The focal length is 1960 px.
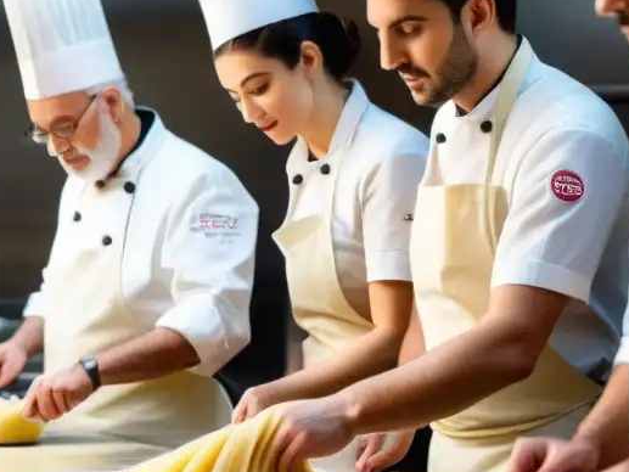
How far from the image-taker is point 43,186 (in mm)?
5367

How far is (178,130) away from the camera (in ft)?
17.6

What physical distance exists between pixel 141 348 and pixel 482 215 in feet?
2.97

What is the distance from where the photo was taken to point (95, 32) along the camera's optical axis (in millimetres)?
3788

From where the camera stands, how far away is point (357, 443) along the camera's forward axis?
313 centimetres

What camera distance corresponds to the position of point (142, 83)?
5.35 meters

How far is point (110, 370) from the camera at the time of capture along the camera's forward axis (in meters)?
3.35

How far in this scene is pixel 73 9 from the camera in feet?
12.5

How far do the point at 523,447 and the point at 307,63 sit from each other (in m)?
1.25

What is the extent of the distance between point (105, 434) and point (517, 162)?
1158 millimetres

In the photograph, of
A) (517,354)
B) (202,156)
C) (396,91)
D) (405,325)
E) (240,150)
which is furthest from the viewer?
(240,150)

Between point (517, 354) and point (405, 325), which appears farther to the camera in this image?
point (405, 325)

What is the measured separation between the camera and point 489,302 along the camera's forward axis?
272cm

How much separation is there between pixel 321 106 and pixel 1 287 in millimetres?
2289

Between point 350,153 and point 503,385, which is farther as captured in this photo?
point 350,153

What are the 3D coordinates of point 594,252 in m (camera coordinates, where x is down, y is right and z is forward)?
(0.02, 0.36, 2.52)

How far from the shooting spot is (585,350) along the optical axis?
2735mm

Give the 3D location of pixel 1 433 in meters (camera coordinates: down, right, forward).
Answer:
(0.33, -0.52, 3.24)

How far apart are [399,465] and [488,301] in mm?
812

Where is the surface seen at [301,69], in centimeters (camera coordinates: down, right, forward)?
(-28, -2, 325)

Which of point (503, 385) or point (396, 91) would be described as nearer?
point (503, 385)

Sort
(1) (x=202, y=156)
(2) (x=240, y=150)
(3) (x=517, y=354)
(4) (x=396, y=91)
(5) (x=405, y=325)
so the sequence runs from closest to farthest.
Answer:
(3) (x=517, y=354) < (5) (x=405, y=325) < (1) (x=202, y=156) < (4) (x=396, y=91) < (2) (x=240, y=150)

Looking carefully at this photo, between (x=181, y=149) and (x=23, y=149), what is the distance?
170cm
